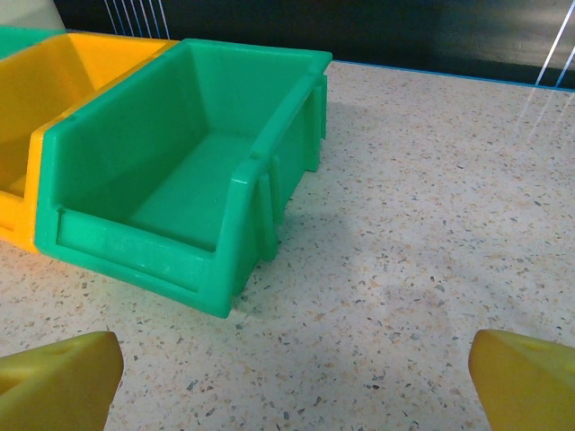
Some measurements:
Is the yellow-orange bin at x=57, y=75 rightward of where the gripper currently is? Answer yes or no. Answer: no
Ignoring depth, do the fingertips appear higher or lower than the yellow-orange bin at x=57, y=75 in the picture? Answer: lower
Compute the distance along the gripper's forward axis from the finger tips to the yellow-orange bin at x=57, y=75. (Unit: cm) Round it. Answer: 26 cm
